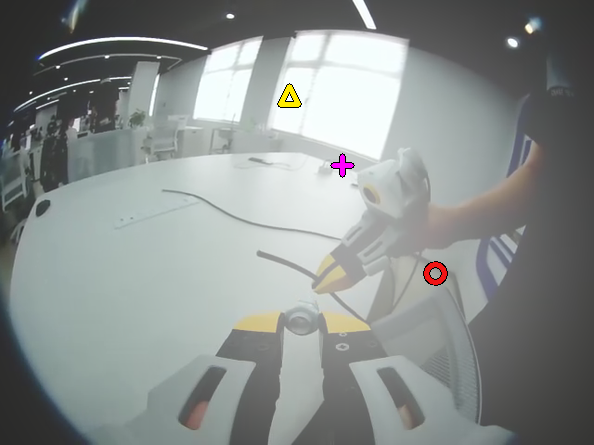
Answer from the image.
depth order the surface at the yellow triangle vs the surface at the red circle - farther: The surface at the yellow triangle
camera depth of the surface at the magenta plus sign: 2.48 m
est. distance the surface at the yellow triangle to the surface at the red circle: 3.40 m
